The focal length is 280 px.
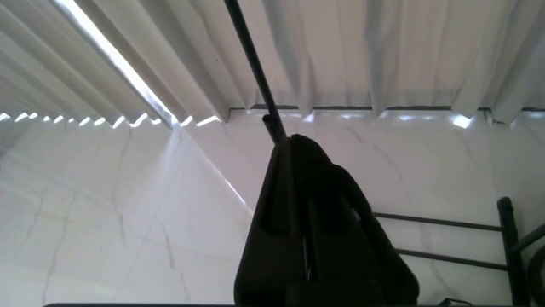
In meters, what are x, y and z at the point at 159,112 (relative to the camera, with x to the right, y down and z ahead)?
(-0.742, -0.289, 1.847)

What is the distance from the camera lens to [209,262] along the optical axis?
4.256ft

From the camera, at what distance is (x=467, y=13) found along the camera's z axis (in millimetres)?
1024

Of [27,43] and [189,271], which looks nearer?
[189,271]

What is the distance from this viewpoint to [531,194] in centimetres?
108.6

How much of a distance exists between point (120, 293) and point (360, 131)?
1449mm

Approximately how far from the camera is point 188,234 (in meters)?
1.408

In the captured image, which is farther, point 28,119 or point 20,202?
point 28,119

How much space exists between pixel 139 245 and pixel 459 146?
1.663 m

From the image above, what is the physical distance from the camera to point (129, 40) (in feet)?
4.628

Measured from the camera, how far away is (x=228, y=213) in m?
1.413

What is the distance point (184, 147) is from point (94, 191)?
25.50 inches

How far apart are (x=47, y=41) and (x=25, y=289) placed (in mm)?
1384

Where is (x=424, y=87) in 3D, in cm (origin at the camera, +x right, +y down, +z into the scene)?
(75.6, -33.4, 134.9)

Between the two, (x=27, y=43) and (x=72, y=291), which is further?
(x=27, y=43)

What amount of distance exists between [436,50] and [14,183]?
9.252 feet

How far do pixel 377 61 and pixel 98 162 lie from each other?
1.850 metres

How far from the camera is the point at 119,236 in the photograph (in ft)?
4.962

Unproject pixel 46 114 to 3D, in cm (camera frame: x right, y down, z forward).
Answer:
(-188.5, -34.3, 230.0)

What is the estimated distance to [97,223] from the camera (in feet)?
5.264

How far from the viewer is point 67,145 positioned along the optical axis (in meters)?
2.084

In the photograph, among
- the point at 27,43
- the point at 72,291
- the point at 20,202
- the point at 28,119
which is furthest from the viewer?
the point at 28,119

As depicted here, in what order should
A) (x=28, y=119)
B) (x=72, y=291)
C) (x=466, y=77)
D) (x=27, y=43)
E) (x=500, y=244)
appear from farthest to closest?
1. (x=28, y=119)
2. (x=27, y=43)
3. (x=72, y=291)
4. (x=466, y=77)
5. (x=500, y=244)
